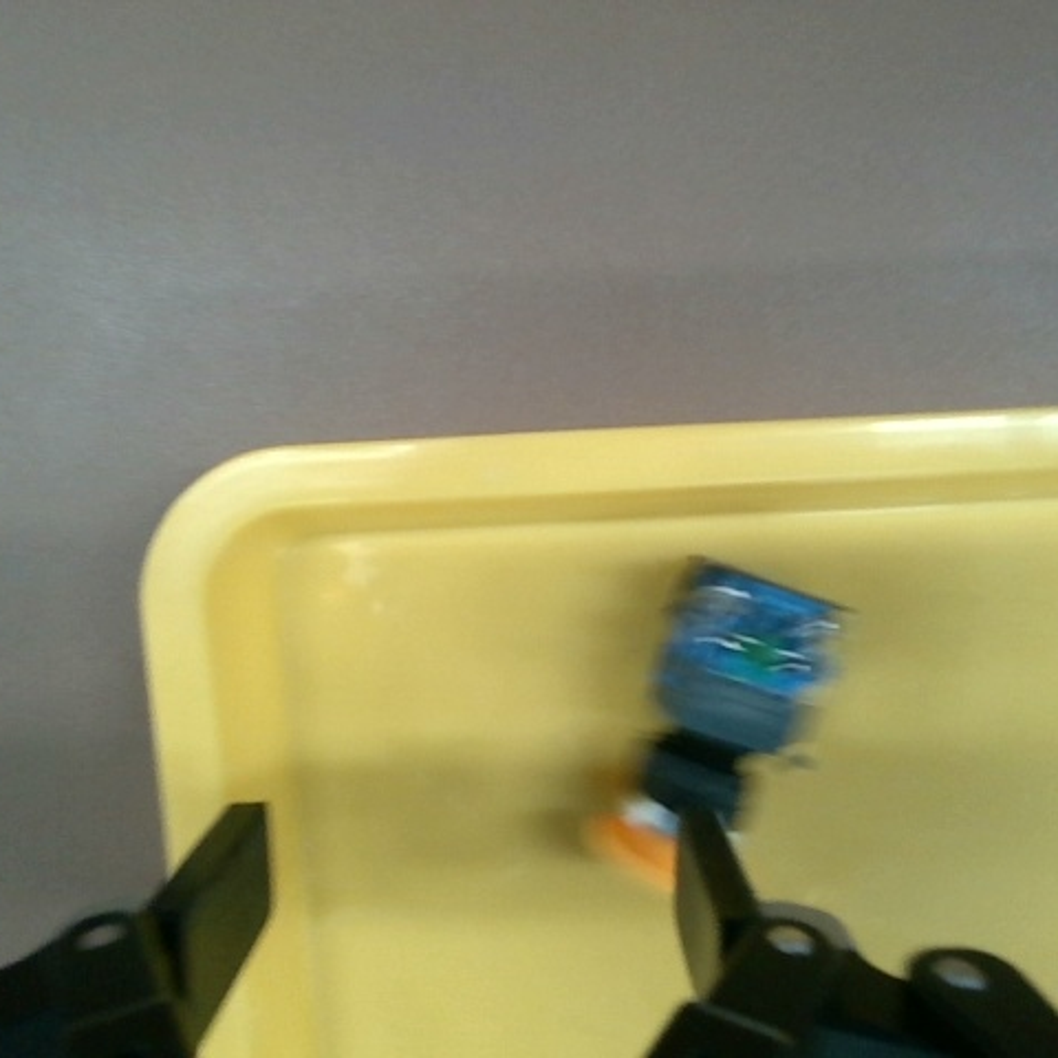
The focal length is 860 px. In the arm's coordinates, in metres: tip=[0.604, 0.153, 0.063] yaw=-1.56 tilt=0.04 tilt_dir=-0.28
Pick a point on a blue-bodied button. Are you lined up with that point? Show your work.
Blue-bodied button: at (741, 673)
Going straight down, the gripper lands at: (491, 736)
Error right in the picture ≈ 0.060 m
Error up in the picture ≈ 0.023 m
Picture right, in the arm's axes = (cos(yaw), sin(yaw)) = (cos(-1.56), sin(-1.56)) = (0.011, -1.000)
Picture up, in the arm's axes = (-sin(yaw), cos(yaw)) = (1.000, 0.011)
Move = error right × picture right + error up × picture up = 0.060 × (0.011, -1.000) + 0.023 × (1.000, 0.011) = (0.024, -0.060) m
New position = tip + move = (0.604, 0.153) + (0.024, -0.060) = (0.628, 0.093) m
Distance to move = √(0.024² + (-0.060)²) = 0.065 m
Lined up (within 0.02 m)? 0.065 ≥ 0.02, so no
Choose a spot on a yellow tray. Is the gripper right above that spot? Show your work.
Yellow tray: at (1015, 660)
Going straight down, the gripper lands at: (491, 736)
Error right in the picture ≈ 0.143 m
Error up in the picture ≈ 0.018 m
Picture right, in the arm's axes = (cos(yaw), sin(yaw)) = (cos(-1.56), sin(-1.56)) = (0.011, -1.000)
Picture up, in the arm's axes = (-sin(yaw), cos(yaw)) = (1.000, 0.011)
Move = error right × picture right + error up × picture up = 0.143 × (0.011, -1.000) + 0.018 × (1.000, 0.011) = (0.020, -0.143) m
New position = tip + move = (0.604, 0.153) + (0.020, -0.143) = (0.624, 0.010) m
Distance to move = √(0.020² + (-0.143)²) = 0.144 m
Lined up (within 0.02 m)? 0.144 ≥ 0.02, so no
